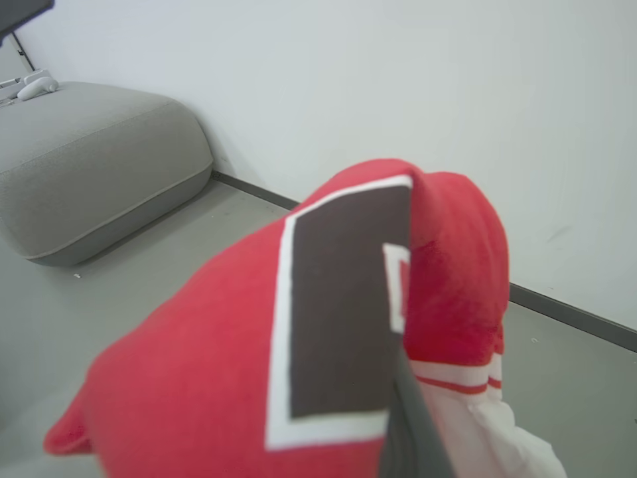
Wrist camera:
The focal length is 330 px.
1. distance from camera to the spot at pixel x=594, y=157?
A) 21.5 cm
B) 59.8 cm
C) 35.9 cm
C) 35.9 cm
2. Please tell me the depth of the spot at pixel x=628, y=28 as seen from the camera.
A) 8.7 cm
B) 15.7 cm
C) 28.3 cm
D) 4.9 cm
C) 28.3 cm
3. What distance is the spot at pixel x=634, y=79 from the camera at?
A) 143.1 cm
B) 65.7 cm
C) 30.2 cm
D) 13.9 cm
C) 30.2 cm
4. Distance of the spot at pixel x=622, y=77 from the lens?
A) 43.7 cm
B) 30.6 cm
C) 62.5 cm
B) 30.6 cm
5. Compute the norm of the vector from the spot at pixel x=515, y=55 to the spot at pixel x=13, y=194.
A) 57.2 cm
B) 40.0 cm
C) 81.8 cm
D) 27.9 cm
C) 81.8 cm
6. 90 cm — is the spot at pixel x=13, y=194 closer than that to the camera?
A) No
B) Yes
B) Yes
